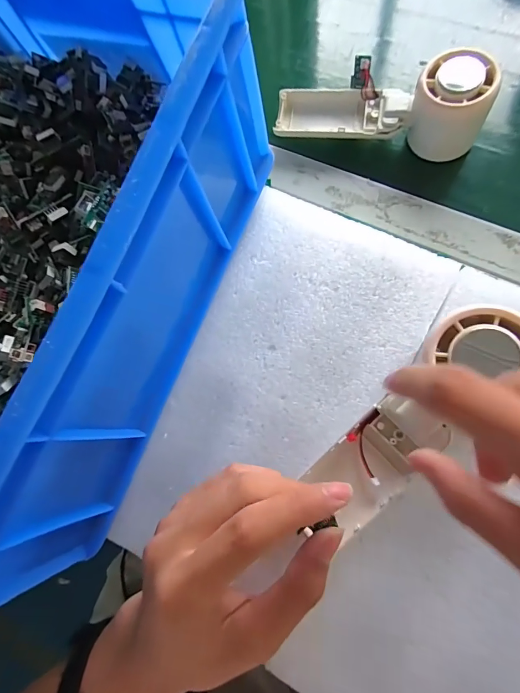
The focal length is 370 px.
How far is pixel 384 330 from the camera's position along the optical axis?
24.9 centimetres

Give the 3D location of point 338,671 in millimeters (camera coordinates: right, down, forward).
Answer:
(44, 183, 210)

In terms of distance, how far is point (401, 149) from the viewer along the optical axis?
1.073 ft

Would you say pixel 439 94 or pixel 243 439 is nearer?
pixel 243 439

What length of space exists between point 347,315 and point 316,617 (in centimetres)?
18.6

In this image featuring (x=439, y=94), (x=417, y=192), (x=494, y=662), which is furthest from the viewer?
(x=417, y=192)

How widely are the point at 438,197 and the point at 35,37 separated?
32.9 cm

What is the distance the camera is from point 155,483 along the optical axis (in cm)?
25.2

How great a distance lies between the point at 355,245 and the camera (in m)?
0.266

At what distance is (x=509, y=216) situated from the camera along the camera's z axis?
29.5cm

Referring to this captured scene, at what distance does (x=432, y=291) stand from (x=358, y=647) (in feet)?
0.717

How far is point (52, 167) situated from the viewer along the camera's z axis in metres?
0.253

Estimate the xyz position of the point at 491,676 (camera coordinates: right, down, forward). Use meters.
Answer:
(0.123, 0.175, 0.198)

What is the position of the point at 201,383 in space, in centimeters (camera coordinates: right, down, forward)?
(-4.1, 2.6, 26.0)

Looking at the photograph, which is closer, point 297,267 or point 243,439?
point 243,439

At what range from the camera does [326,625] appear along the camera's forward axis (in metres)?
0.218

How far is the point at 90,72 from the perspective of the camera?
0.821ft

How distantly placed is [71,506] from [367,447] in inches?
6.88

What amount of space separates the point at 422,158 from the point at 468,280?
0.138 m

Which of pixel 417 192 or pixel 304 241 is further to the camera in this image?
pixel 417 192

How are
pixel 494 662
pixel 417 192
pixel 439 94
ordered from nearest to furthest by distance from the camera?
pixel 494 662, pixel 439 94, pixel 417 192

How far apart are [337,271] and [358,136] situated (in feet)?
0.418

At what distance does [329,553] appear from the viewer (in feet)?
0.569
